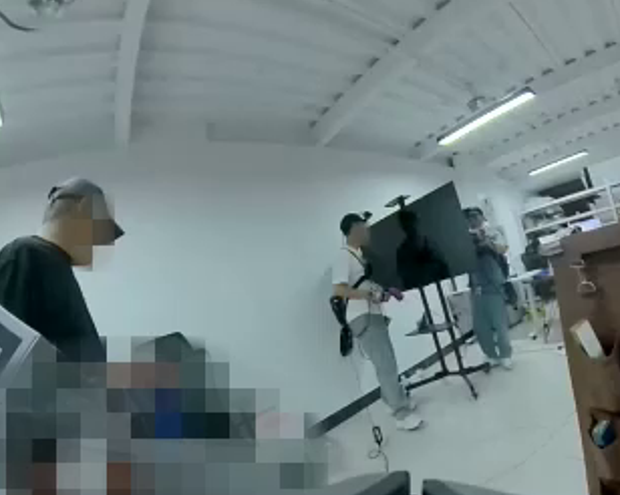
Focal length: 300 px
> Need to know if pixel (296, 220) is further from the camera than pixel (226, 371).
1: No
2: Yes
2
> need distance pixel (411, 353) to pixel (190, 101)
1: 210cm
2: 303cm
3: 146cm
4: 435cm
2
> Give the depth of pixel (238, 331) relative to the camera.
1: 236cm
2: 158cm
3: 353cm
1
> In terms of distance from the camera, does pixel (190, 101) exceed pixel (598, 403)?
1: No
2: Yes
2
